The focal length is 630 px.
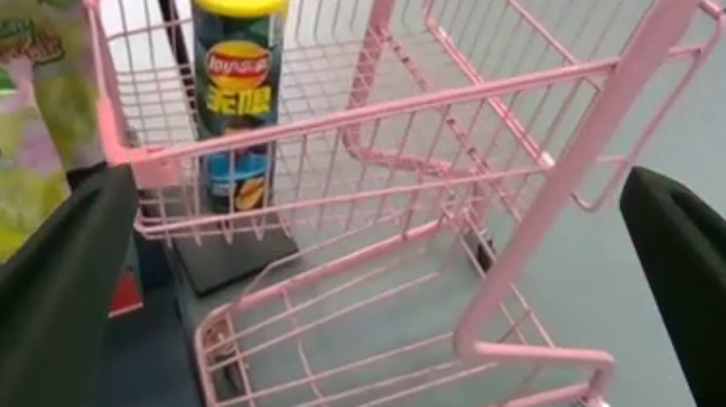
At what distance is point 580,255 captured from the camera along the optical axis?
4.395 ft

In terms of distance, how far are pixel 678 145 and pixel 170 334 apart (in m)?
1.277

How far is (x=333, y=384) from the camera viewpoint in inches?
43.00

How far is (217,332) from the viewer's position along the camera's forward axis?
104.6 centimetres

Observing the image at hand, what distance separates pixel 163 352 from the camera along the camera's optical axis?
3.267ft

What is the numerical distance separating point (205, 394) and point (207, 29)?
2.191ft

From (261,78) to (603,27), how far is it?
5.612 feet

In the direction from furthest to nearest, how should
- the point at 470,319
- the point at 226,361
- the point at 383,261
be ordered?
the point at 383,261
the point at 226,361
the point at 470,319

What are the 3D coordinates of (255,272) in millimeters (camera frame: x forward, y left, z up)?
(1243, 215, -138)

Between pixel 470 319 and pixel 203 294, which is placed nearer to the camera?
pixel 470 319

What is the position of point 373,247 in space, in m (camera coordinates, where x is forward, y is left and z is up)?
(1.210, -0.016, -0.085)

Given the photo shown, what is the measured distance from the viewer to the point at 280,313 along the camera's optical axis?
1153mm

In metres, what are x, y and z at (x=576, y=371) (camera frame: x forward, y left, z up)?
(1.123, -0.366, -0.293)

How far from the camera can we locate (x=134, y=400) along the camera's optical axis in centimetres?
94.3

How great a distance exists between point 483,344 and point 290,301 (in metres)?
0.507

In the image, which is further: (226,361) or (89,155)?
(226,361)

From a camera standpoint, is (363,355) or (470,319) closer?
(470,319)

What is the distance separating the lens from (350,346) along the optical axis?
1157 mm

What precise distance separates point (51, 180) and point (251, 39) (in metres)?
0.299

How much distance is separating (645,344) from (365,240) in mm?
563

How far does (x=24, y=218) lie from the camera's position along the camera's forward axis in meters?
0.603

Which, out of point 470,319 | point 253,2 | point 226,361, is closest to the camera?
point 253,2

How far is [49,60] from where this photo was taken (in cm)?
66.0
